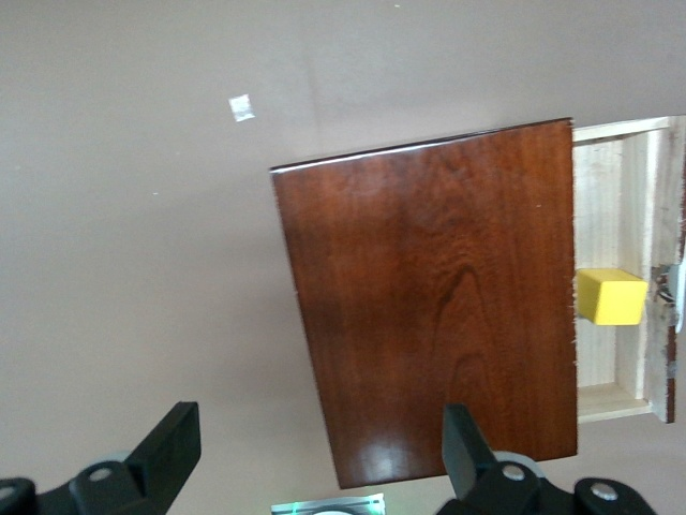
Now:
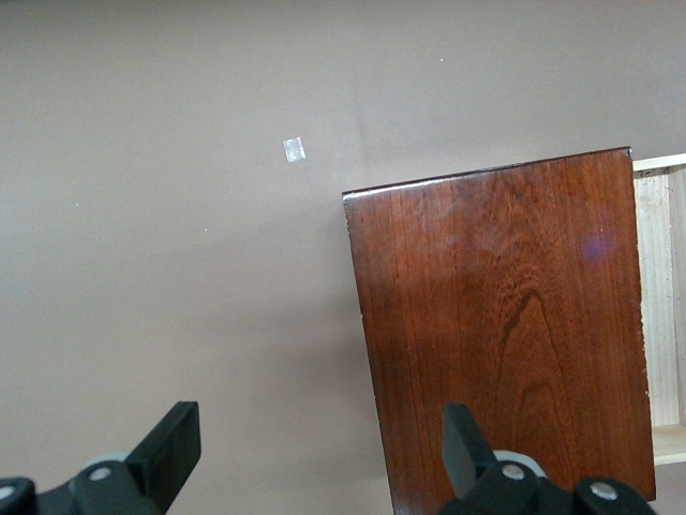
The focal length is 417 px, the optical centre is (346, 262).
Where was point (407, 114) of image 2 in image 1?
[361, 68]
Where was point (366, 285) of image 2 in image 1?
[298, 263]
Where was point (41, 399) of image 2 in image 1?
[8, 361]
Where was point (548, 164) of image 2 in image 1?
[485, 137]
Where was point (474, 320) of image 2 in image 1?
[408, 295]
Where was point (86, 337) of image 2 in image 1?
[45, 301]
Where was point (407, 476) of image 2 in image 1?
[346, 439]
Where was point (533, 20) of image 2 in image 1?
out of view
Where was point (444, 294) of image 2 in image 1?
[377, 271]
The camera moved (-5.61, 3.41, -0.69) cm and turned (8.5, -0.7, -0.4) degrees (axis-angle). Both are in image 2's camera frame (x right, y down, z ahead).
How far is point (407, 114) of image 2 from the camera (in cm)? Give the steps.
Same point in image 1: (361, 68)
Lens distortion: small
Without the rotation = (361, 68) rotated by (-8.5, 0.7, 0.4) degrees = (366, 139)
Parallax in x = 366 - 407 = -41 px
Pixels from centre = 366 - 346 = 20 px
Depth = (focal length * move right - pixels from centre * move ahead) / parallax = (417 * (-5.61) - 20 * (-0.69)) / (-41) = (-2339.37 - (-13.8)) / (-41) = -2325.57 / (-41) = 56.7 cm
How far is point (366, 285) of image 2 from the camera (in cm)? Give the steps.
Same point in image 1: (298, 263)
Lens distortion: small
Without the rotation = (298, 263) rotated by (-8.5, 0.7, 0.4) degrees = (302, 325)
Parallax in x = 302 - 366 = -64 px
Pixels from centre = 302 - 346 = -44 px
Depth = (focal length * move right - pixels from centre * move ahead) / parallax = (417 * (-5.61) - (-44) * (-0.69)) / (-64) = (-2339.37 - 30.36) / (-64) = -2369.73 / (-64) = 37.0 cm
